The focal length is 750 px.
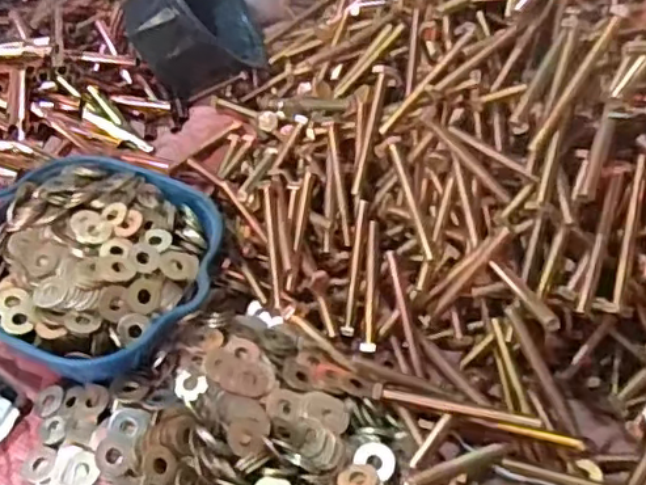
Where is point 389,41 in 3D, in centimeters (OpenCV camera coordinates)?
(5.3, -16.8, 63.4)

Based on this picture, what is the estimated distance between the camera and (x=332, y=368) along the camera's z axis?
554mm

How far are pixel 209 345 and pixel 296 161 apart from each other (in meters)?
0.19

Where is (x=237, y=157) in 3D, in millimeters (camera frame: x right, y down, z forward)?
(-76, -75, 655)

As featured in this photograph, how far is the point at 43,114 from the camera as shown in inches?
28.43

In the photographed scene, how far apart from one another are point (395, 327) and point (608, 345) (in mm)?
145

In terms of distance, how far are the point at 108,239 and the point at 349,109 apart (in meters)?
0.22

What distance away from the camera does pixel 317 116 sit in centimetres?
63.4

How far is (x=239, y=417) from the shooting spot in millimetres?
499

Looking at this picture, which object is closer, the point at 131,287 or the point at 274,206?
the point at 131,287

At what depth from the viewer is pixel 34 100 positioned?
0.73 meters

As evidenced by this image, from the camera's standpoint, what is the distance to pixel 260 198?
59.4 centimetres

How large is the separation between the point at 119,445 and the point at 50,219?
18.6 cm

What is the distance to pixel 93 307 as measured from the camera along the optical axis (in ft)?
1.66

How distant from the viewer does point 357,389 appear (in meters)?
0.53

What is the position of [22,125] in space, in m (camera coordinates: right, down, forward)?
(-0.299, -0.116, 0.707)

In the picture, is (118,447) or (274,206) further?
(274,206)

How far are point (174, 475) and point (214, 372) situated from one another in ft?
0.23

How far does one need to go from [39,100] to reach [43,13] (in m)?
0.13

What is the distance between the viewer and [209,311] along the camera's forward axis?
1.922ft

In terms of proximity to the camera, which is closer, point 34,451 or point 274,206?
point 34,451
